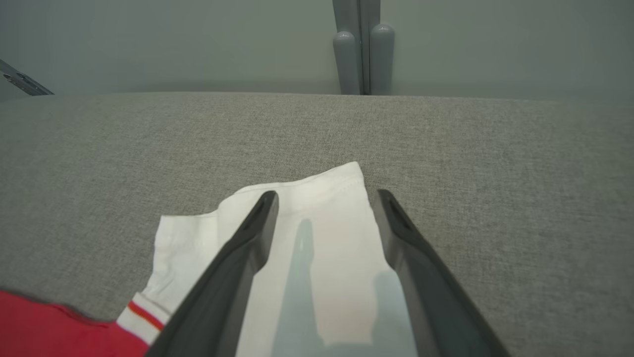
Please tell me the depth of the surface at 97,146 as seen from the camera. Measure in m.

0.215

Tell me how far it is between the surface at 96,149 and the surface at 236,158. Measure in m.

0.142

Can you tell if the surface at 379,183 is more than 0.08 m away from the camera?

Yes

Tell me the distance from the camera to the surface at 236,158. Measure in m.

0.182

